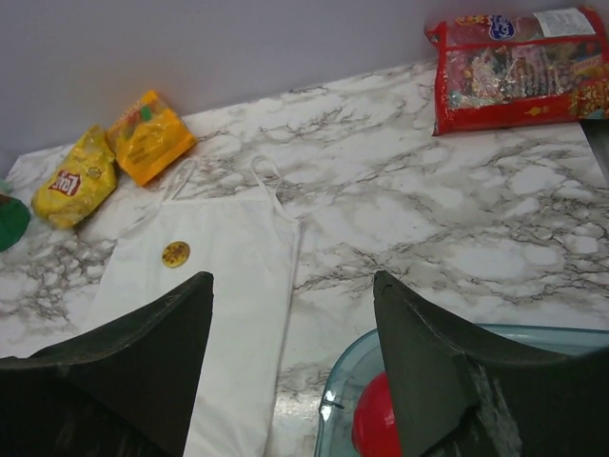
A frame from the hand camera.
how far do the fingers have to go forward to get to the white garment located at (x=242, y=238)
About 26.1 cm.
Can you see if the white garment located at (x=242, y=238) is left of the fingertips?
Yep.
